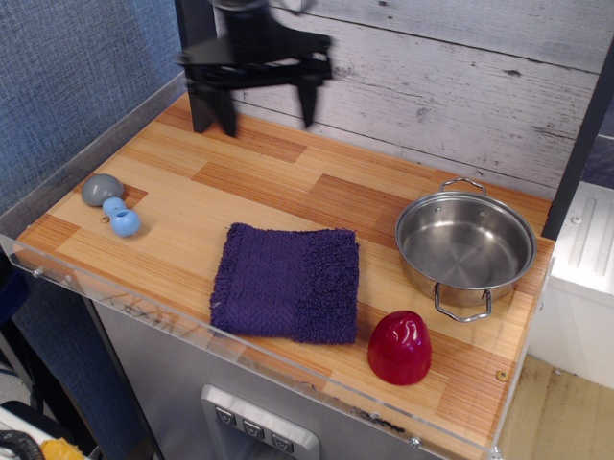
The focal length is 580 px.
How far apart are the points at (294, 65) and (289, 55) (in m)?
0.021
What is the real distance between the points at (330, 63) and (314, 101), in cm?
2.7
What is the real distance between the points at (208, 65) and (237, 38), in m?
0.031
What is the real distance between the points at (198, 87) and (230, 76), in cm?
2.4
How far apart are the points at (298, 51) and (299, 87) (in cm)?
2.5
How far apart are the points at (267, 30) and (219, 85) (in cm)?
5.5
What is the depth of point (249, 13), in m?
0.338
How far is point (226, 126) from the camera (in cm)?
42.0
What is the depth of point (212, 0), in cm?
34.2
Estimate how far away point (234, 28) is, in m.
0.355
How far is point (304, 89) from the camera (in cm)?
39.6
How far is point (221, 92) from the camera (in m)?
0.393
